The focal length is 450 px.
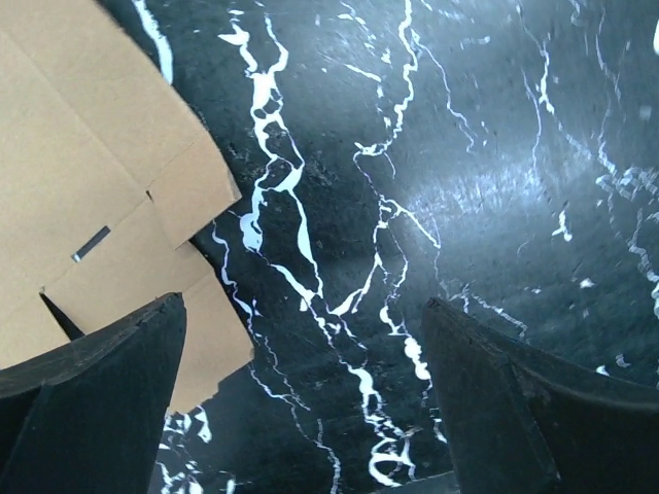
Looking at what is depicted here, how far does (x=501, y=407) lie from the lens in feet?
0.292

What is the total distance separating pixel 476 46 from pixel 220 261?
16.4cm

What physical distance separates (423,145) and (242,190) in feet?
0.307

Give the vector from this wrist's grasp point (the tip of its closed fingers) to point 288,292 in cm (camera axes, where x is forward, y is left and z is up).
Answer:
(9.5, 1.3, -0.6)

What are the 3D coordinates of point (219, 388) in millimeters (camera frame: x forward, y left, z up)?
(262, 66, -85)

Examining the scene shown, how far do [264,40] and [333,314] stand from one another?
0.471 ft

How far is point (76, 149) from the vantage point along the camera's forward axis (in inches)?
8.75

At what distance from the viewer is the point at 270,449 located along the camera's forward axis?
0.274 m

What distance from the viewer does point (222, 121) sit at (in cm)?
21.9

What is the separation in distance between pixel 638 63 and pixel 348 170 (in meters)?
0.141

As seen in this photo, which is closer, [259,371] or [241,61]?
[241,61]

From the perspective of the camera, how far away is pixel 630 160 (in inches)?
8.70

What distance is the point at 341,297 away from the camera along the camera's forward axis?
244 mm

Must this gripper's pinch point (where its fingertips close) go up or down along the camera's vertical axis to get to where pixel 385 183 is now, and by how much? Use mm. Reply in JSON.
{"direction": "up", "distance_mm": 51}

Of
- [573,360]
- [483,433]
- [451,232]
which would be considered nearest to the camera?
[483,433]

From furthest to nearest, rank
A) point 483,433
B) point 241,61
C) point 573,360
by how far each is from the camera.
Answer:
point 573,360
point 241,61
point 483,433

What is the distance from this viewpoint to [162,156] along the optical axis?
0.219 meters

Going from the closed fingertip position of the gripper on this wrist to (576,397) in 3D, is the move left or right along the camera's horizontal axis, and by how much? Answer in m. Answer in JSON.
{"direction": "right", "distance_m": 0.046}

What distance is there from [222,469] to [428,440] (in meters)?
0.131

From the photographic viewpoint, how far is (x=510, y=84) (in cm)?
21.2

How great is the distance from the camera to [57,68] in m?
0.211

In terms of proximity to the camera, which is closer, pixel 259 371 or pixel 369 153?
pixel 369 153

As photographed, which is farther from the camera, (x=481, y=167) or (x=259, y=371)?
(x=259, y=371)

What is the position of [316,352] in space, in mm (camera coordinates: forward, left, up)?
(254, 8, -60)

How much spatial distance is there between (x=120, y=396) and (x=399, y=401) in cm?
19.6

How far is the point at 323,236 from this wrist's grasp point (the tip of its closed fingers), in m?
0.089

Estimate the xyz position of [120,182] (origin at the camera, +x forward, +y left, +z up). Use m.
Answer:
(0.227, 0.109, 0.034)
